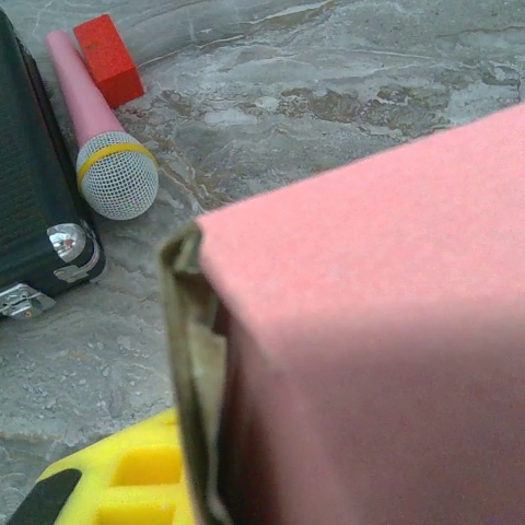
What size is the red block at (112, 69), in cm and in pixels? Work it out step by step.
Actual size: about 6.5 cm
Edge pixels: (88, 21), (128, 100)
Size in the image = sqrt((128 - 88)^2 + (100 - 21)^2) = 89 px
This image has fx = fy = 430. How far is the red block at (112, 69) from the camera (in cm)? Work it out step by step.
Depth = focal length * actual size / size in the image = 430 * 6.5 / 89 = 31.4 cm
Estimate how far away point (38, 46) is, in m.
0.359
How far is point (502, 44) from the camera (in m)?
0.315
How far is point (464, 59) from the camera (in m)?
0.314
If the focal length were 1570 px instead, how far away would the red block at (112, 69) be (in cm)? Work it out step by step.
Depth = focal length * actual size / size in the image = 1570 * 6.5 / 89 = 114.7 cm
